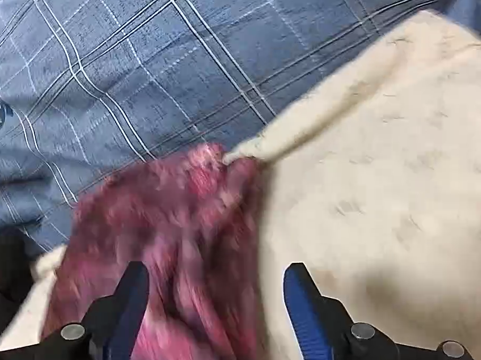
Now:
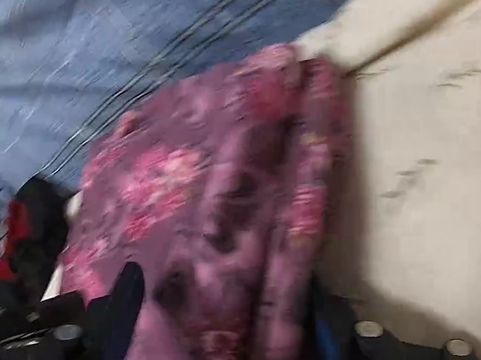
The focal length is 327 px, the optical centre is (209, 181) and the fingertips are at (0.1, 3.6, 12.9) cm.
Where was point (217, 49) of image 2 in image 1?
[186, 147]
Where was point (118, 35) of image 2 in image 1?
[123, 130]
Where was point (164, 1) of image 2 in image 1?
[160, 113]
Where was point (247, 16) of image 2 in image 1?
[212, 129]
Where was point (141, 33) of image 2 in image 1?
[140, 131]
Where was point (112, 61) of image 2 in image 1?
[114, 147]
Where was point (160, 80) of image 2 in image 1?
[139, 161]
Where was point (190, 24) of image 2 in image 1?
[176, 130]
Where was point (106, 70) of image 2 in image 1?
[108, 153]
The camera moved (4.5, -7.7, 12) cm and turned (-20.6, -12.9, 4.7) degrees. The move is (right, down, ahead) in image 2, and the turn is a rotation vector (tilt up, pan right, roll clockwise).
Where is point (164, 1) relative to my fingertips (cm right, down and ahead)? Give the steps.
Same point in image 1: (160, 113)
Lens distortion: too large to triangulate
Depth: about 20.7 cm
Right of the camera: about -3.2 cm
Down from the camera: about -12.9 cm
Offset = (right, down, depth) - fingertips = (-3.2, -12.9, 20.7) - (0.1, 3.6, 12.9) = (-3.3, -16.5, 7.8) cm
Would closing now pinch that exact spot? no
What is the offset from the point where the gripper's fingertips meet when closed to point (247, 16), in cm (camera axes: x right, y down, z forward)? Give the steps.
Same point in image 1: (212, 129)
Lens distortion: too large to triangulate
Depth: about 19.5 cm
Right of the camera: about 2.6 cm
Down from the camera: about -10.9 cm
Offset = (right, down, depth) - fingertips = (2.6, -10.9, 19.5) - (0.1, 3.6, 12.9) = (2.5, -14.5, 6.6) cm
Would closing now pinch that exact spot? no
